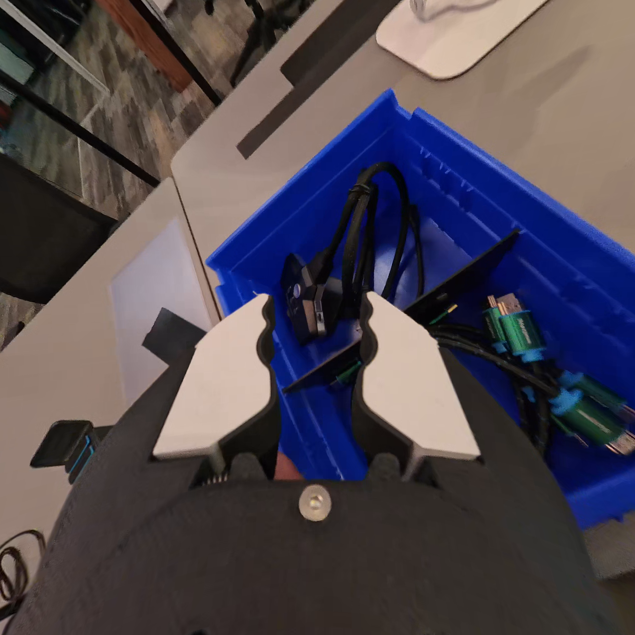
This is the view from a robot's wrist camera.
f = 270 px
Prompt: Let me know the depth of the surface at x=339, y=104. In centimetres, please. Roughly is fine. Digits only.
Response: 37

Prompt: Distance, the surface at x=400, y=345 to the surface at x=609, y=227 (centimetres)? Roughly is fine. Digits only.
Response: 24

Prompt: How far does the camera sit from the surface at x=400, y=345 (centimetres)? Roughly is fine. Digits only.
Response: 9

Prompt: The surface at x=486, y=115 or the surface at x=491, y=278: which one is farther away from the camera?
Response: surface at x=486, y=115

